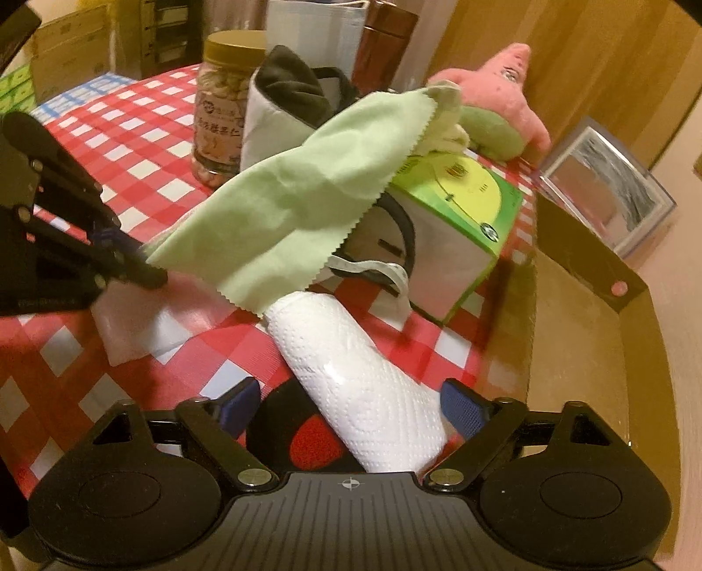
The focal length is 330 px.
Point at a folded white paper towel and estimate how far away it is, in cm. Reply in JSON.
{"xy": [364, 381], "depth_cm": 15.7}
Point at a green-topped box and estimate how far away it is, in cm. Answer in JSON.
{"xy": [461, 210], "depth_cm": 19.1}
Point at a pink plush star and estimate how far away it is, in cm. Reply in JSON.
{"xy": [504, 96], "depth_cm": 40.9}
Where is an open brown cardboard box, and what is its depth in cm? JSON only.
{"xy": [583, 333], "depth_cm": 29.6}
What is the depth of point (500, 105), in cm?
41.5
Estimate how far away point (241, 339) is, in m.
0.195
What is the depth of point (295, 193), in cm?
17.5
